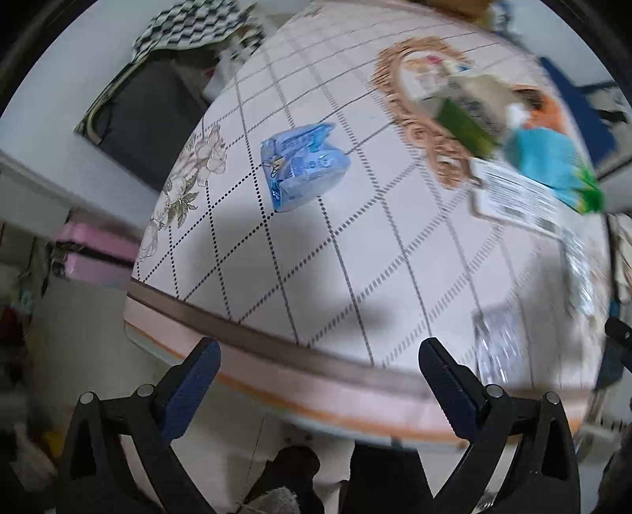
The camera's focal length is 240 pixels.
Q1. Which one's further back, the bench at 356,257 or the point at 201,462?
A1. It's the point at 201,462.

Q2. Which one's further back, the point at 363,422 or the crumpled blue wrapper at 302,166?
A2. It's the crumpled blue wrapper at 302,166.

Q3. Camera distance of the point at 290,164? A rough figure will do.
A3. 21 cm.

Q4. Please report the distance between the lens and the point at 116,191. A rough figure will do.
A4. It's 70 cm away.

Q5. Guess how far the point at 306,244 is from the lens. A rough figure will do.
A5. Roughly 21 cm.

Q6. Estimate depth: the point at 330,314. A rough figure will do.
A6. Roughly 20 cm from the viewpoint.

